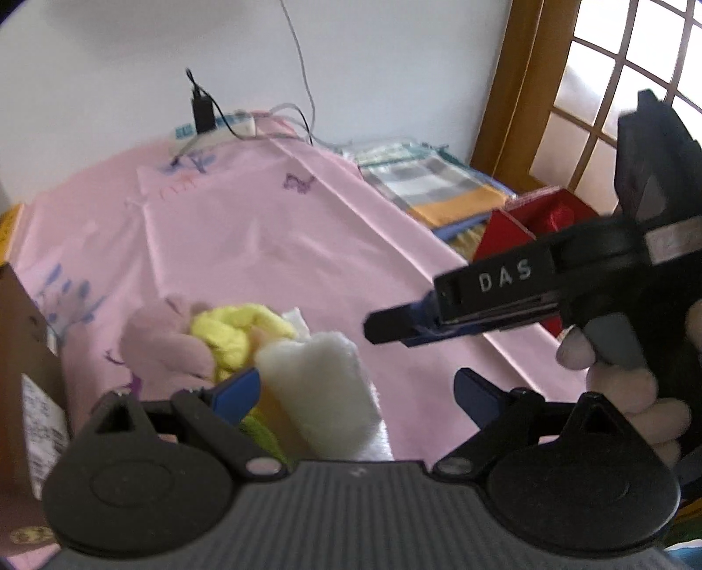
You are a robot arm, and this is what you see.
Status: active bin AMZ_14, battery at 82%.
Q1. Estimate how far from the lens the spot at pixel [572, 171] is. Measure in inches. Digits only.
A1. 43.4

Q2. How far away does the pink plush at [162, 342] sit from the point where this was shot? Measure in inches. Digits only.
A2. 7.3

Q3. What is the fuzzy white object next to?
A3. It is next to a fluffy yellow object.

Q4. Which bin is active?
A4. The active bin is AMZ_14.

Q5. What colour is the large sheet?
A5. The large sheet is pink.

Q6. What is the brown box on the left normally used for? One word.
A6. Storage

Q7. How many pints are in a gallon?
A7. Eight pints

